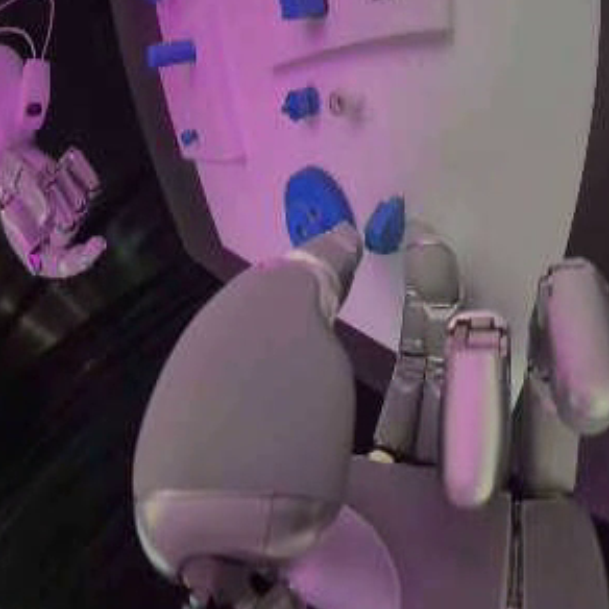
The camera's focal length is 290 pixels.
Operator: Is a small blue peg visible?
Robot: Yep
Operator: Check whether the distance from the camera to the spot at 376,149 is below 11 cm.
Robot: Nope
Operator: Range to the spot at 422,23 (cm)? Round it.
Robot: It's roughly 8 cm from the lens.
